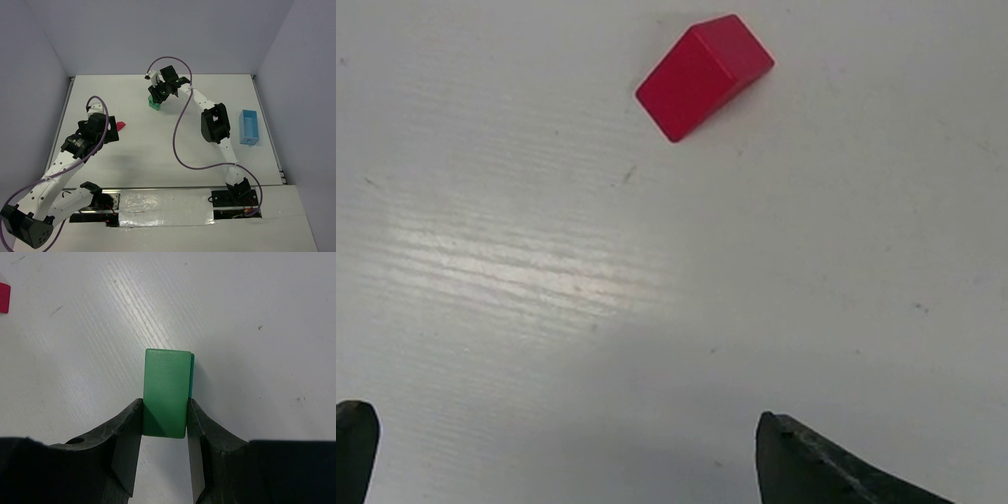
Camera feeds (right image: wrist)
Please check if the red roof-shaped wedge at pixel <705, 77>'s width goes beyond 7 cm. No.
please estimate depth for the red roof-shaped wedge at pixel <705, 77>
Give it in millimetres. About 288 mm.
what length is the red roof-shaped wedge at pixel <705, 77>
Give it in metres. About 0.057 m.
